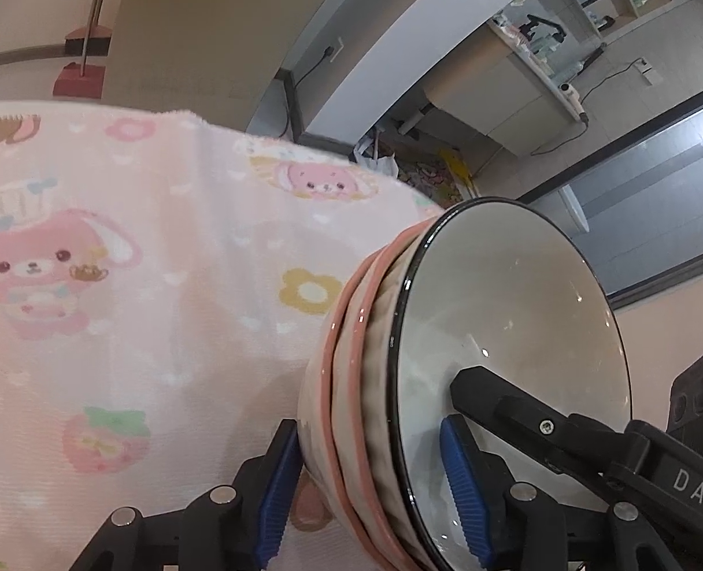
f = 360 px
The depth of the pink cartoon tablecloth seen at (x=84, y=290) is 11.2 centimeters.
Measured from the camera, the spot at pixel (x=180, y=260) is 14.1 centimeters away.
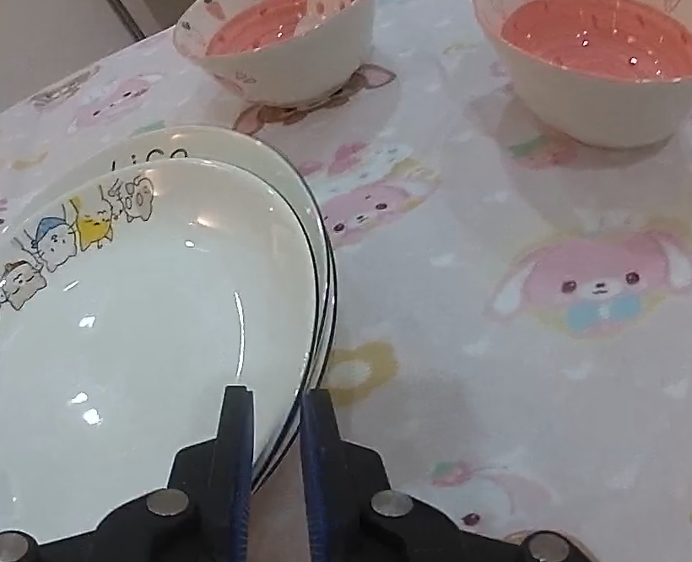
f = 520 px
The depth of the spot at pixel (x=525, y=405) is 16.8 centimeters.
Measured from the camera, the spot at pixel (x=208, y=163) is 20.3 centimeters away.
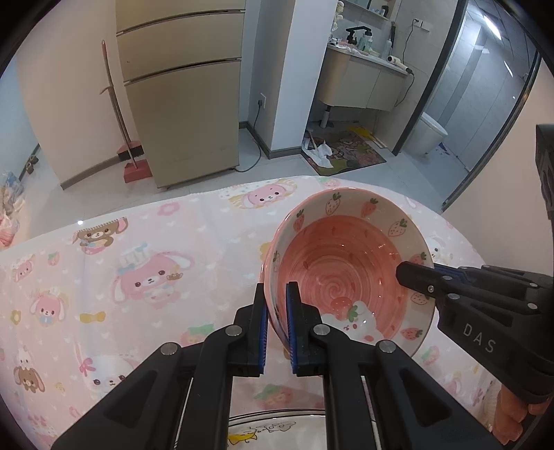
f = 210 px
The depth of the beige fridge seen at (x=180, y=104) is 75.4 centimeters.
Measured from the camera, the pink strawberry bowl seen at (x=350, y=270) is 16.9 centimeters away.
